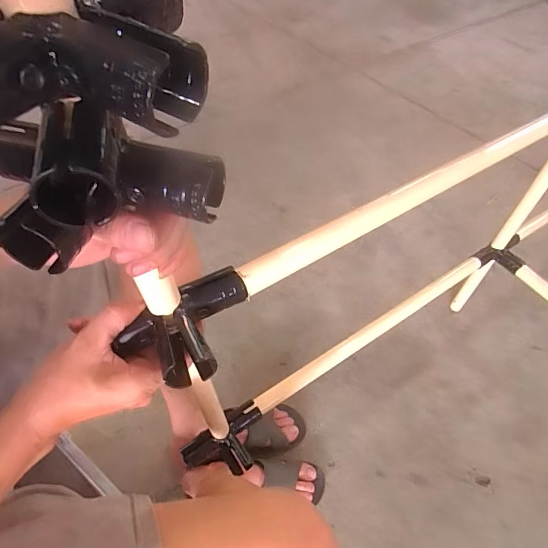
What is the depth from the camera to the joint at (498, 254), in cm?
85.8
